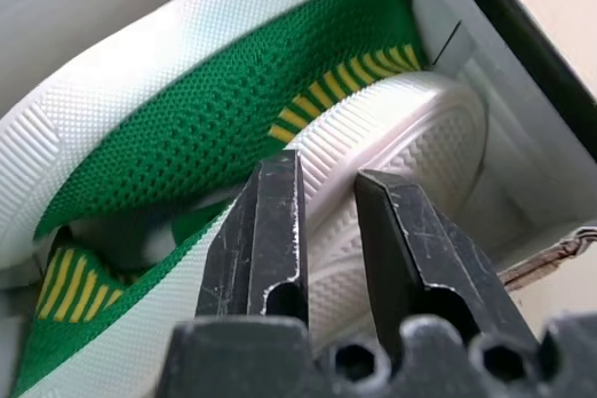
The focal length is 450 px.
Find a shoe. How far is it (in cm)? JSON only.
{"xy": [161, 114], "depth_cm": 11.6}
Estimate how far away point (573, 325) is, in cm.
5.3
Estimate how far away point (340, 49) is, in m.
0.136
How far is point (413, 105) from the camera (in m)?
0.105
